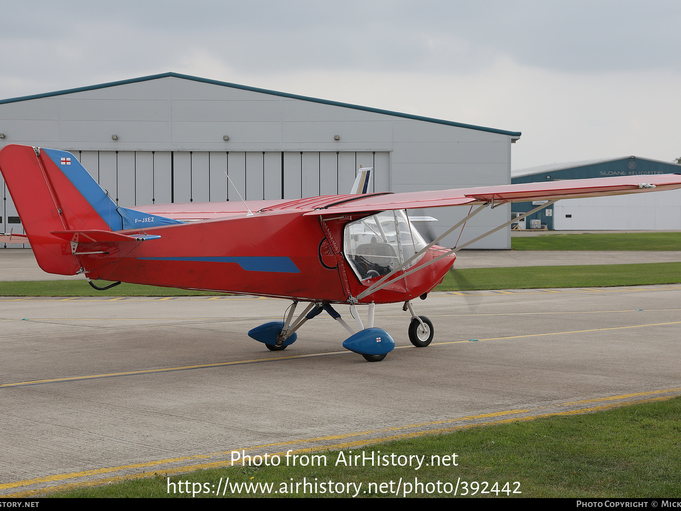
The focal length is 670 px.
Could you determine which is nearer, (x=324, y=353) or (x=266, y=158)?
(x=324, y=353)

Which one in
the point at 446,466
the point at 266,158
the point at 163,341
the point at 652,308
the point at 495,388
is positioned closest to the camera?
the point at 446,466

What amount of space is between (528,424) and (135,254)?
5.54 m

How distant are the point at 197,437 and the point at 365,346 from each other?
12.9 ft

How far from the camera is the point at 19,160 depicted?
8489mm

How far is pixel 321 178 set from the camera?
1630 inches

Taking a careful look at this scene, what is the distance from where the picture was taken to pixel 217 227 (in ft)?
30.4

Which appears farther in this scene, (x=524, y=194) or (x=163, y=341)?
(x=163, y=341)

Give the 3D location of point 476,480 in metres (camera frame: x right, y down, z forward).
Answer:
(0.96, 1.58, 4.71)

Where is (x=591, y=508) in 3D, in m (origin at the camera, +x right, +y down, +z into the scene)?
(1.57, 1.58, 4.18)

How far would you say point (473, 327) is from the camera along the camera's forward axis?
1342 cm

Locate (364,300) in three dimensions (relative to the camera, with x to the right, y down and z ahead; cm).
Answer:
(36, 68, 1008)

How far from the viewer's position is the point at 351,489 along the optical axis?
4558mm

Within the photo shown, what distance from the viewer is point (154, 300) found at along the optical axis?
19.0 meters

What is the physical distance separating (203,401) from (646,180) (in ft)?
18.3

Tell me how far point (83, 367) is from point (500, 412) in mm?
5835

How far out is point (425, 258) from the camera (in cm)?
1082

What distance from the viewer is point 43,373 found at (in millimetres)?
8902

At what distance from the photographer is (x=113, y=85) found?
132 feet

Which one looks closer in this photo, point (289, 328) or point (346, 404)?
point (346, 404)

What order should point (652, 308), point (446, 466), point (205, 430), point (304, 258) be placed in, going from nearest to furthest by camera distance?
1. point (446, 466)
2. point (205, 430)
3. point (304, 258)
4. point (652, 308)

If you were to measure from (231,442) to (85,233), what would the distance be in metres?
3.94

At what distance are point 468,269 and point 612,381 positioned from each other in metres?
19.9
